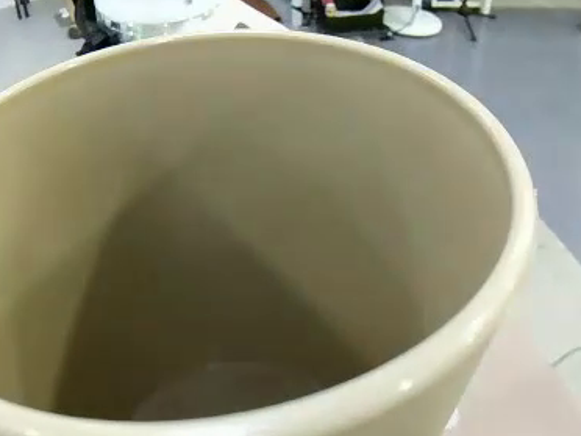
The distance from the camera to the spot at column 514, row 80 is 268cm.
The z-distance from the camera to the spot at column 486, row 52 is 289cm.
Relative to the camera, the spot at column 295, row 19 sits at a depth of 296cm.
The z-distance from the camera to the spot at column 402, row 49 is 285cm.
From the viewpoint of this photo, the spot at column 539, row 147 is 225cm away.
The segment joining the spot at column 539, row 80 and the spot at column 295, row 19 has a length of 132cm.
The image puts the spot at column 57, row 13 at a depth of 336cm.
